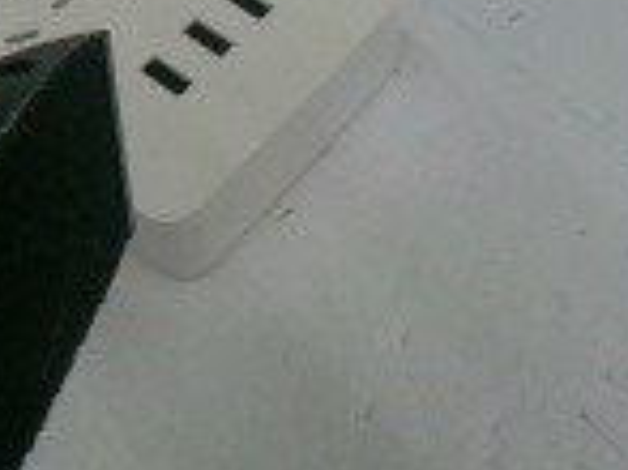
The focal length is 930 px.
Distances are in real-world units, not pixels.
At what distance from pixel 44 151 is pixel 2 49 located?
13.5 centimetres

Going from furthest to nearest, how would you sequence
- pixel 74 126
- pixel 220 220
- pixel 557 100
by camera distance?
pixel 557 100, pixel 220 220, pixel 74 126

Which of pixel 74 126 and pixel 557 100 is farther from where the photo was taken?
pixel 557 100

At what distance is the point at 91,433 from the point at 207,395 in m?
0.025

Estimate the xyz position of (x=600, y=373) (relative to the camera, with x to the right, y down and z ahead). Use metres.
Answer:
(0.066, 0.032, 0.213)

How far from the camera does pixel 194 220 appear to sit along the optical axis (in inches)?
7.89

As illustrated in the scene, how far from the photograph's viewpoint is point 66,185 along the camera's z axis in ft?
0.324

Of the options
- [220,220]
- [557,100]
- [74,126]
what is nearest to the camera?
[74,126]

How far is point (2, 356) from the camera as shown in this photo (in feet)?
0.282

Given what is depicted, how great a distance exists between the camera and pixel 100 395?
212 millimetres

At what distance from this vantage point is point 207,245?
0.698 ft

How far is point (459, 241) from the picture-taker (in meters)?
0.227

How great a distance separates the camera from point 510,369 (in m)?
0.214

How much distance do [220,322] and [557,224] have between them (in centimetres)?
8.6

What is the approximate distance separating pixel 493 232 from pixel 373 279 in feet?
0.106

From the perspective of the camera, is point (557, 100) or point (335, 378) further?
point (557, 100)

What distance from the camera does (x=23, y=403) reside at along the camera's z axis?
90 mm

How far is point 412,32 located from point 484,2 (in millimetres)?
24

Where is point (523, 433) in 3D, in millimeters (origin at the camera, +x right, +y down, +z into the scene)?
(47, 44, 207)

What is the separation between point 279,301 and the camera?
221 millimetres

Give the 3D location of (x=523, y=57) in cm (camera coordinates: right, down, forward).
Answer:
(5.8, -4.9, 25.1)

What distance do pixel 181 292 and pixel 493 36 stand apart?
111 mm

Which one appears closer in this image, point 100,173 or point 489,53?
point 100,173
